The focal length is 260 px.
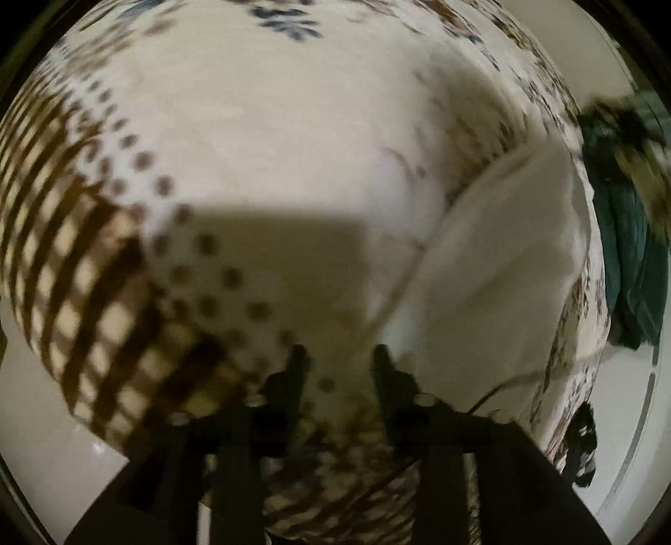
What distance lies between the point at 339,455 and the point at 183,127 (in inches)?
8.50

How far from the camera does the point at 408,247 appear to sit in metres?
0.16

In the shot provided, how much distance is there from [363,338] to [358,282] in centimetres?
3.3

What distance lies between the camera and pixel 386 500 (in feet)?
0.52

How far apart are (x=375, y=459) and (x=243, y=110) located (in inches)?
9.39

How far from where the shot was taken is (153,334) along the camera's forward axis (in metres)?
0.10

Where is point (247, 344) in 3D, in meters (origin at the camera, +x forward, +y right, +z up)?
(0.121, -0.045, -0.031)

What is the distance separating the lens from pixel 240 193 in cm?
11.8

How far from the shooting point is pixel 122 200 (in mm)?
91

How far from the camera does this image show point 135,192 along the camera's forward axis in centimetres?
9.3

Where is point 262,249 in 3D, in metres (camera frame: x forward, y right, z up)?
(0.124, -0.037, 0.016)

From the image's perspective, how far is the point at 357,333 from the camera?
0.483 feet

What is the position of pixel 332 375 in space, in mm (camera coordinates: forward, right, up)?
(142, -3, -53)

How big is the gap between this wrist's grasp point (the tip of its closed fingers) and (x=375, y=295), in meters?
0.04

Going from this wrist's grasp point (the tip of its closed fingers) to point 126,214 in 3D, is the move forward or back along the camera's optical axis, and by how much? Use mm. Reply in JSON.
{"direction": "back", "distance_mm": 38}

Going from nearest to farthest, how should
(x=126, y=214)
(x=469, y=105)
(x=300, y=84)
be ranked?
(x=126, y=214) < (x=300, y=84) < (x=469, y=105)

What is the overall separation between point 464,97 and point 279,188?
22.6cm

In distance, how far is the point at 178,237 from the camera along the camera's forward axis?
0.10 m

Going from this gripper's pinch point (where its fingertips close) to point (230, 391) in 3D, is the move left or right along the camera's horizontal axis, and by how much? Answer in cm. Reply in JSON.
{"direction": "left", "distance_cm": 5.5}

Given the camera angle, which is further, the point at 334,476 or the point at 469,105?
the point at 469,105

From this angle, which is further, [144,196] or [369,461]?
[369,461]

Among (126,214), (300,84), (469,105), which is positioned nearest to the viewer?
(126,214)

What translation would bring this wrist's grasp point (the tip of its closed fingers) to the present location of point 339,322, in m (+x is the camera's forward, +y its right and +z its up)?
(0.012, 0.001, 0.013)

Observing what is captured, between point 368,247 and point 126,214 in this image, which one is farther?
point 368,247

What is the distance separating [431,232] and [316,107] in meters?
0.11

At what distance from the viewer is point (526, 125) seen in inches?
10.28
